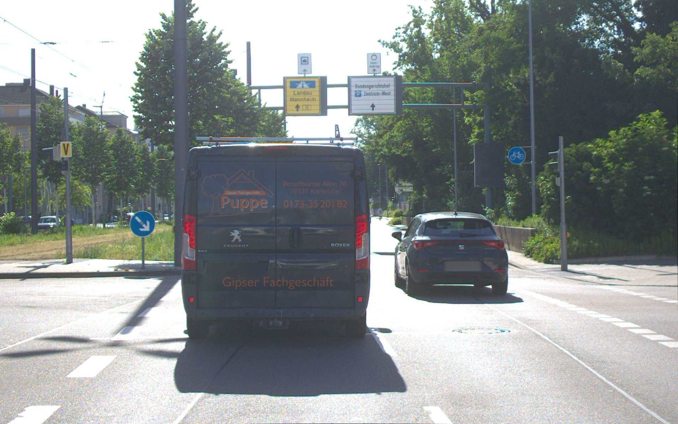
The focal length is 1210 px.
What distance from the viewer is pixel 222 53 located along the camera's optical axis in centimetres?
3674

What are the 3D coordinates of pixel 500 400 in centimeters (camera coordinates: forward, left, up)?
(938, -127, -148)

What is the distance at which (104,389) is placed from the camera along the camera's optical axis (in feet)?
32.1

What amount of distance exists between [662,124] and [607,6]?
54.7ft

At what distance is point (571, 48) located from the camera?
43315mm

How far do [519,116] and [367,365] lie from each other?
39.2 m

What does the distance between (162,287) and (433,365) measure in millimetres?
11631

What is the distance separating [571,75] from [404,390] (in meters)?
33.8

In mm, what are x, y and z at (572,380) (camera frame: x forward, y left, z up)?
(10422, -2027, -1477)

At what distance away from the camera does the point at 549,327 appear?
1447 centimetres

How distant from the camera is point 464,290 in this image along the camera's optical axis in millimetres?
21881

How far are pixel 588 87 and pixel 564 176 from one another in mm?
5793

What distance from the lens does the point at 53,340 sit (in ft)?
43.7

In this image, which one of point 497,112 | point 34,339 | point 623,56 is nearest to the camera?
point 34,339

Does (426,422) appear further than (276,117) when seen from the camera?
No

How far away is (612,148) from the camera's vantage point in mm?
36838

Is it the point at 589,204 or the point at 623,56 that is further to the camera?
the point at 623,56

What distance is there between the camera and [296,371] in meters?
11.0

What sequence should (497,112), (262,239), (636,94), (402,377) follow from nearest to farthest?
1. (402,377)
2. (262,239)
3. (636,94)
4. (497,112)

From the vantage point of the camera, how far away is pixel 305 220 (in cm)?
1249

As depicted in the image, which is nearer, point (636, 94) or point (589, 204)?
point (589, 204)

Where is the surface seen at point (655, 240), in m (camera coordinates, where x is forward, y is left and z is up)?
(34.25, -9.03, -0.92)

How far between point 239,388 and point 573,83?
34.0 meters
